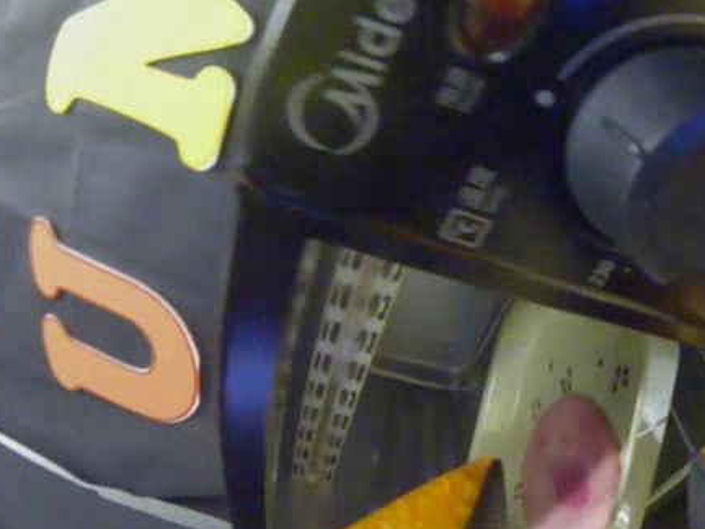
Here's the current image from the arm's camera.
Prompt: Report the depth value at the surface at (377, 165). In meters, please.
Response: 0.077 m

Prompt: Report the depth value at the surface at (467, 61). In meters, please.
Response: 0.066 m

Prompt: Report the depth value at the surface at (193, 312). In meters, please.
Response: 0.660 m

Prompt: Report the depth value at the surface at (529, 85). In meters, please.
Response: 0.066 m

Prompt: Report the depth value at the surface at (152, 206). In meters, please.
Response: 0.587 m

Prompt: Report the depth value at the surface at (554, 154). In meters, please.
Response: 0.070 m

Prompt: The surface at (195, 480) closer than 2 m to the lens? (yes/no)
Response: Yes

